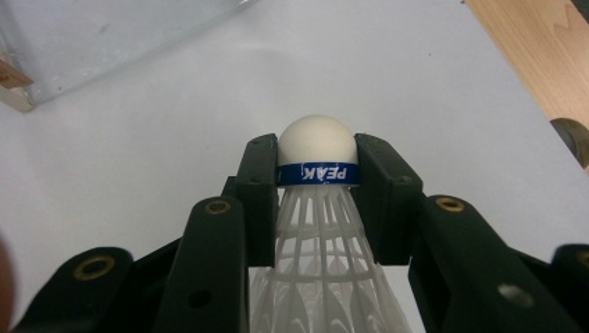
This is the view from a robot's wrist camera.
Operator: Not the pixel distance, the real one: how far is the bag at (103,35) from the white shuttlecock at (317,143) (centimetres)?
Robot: Close to 25.0 cm.
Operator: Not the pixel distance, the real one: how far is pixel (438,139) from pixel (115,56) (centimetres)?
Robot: Close to 27.6 cm.
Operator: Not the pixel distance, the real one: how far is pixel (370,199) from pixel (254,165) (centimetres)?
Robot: Close to 3.7 cm.
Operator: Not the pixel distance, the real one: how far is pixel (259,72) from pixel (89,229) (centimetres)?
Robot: Close to 18.6 cm.
